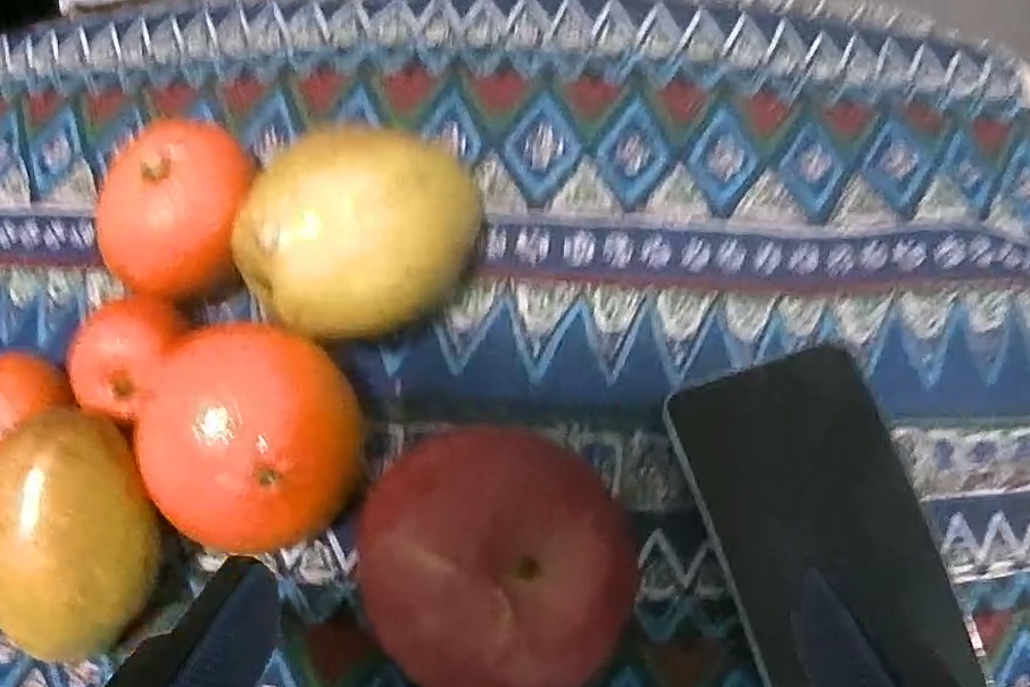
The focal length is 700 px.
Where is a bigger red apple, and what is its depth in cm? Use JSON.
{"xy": [497, 563], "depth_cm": 15.6}
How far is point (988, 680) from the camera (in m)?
0.183
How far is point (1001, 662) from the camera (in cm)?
19.0
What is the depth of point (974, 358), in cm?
22.4
